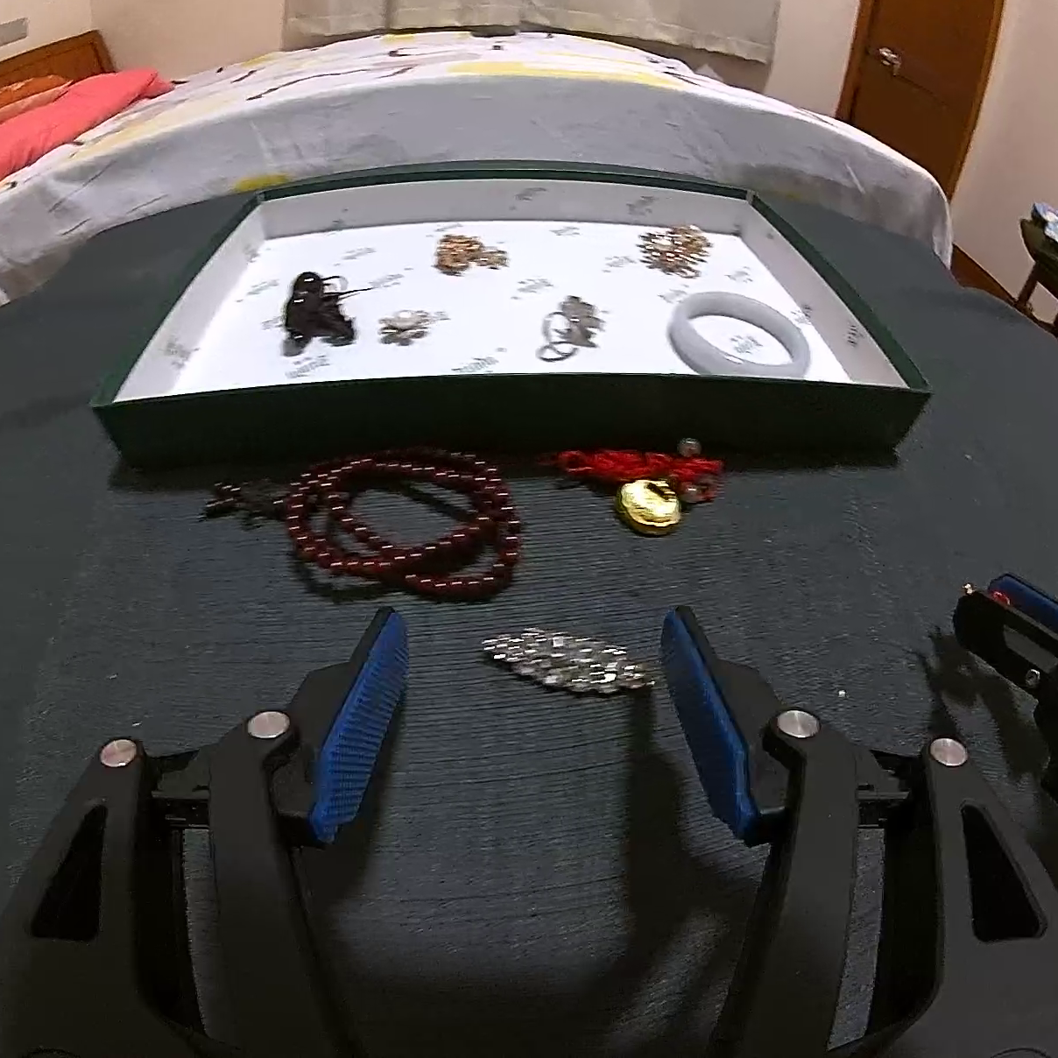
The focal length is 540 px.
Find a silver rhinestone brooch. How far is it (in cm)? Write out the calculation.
Position in the image: (567, 660)
Opposite edges: (482, 647), (651, 679)
Span in pixels = sqrt((651 - 482)^2 + (679 - 647)^2) = 172 px
Physical span ≈ 4.6 cm
Distance = focal length * physical span / span in pixels = 540 * 4.6 / 172 = 14.4 cm
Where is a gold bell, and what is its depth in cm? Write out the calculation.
Position in the image: (648, 506)
Opposite edges: (616, 507), (682, 507)
Span in pixels = 682 - 616 = 66 px
Physical span ≈ 2.2 cm
Distance = focal length * physical span / span in pixels = 540 * 2.2 / 66 = 18.0 cm
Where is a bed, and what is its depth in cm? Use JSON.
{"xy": [447, 102], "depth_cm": 42.9}
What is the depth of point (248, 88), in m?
0.58
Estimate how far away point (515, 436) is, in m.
0.17
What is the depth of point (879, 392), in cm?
17.2
